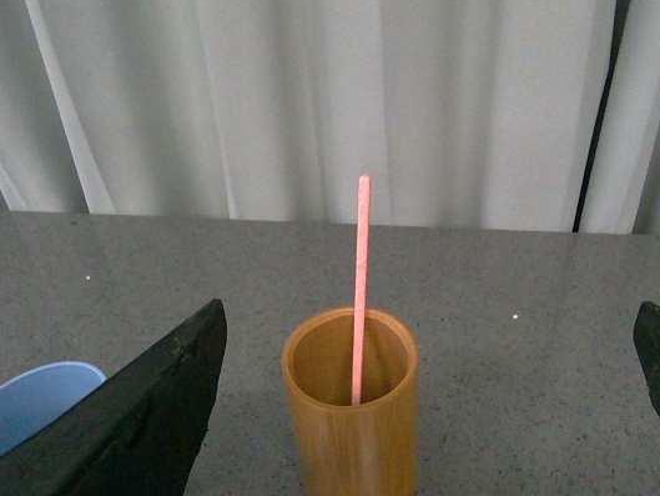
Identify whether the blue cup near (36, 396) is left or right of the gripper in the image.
left
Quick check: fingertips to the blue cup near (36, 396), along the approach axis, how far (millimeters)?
130 millimeters
